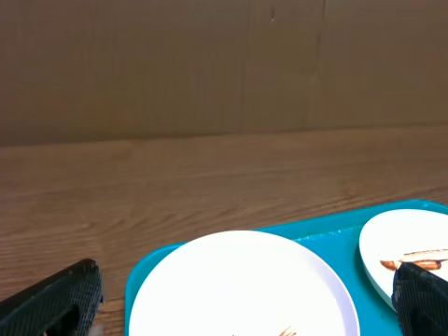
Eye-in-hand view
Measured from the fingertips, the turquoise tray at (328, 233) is 11.5 inches away.
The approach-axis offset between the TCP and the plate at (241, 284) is 5.7 inches.
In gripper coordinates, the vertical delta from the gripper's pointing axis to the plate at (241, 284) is 6.2 inches down.
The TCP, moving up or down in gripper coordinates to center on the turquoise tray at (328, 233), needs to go 6.3 inches down.
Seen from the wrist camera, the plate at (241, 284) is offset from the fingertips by 0.2 inches to the left.
